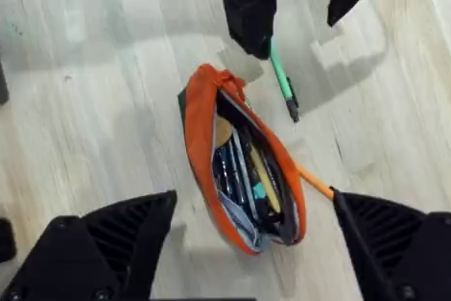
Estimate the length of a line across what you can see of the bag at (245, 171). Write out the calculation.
Actual size ≈ 21.9 cm
Opposite edges: (202, 66), (274, 241)
Size in the image = sqrt((274 - 202)^2 + (241 - 66)^2) = 189 px
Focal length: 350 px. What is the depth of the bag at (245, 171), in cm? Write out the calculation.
Depth = focal length * actual size / size in the image = 350 * 21.9 / 189 = 40.6 cm
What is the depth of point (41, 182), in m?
0.403
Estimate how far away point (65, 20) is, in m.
0.431
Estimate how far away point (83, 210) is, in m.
0.409
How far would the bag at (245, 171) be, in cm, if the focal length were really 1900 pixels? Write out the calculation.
Depth = focal length * actual size / size in the image = 1900 * 21.9 / 189 = 220.2 cm
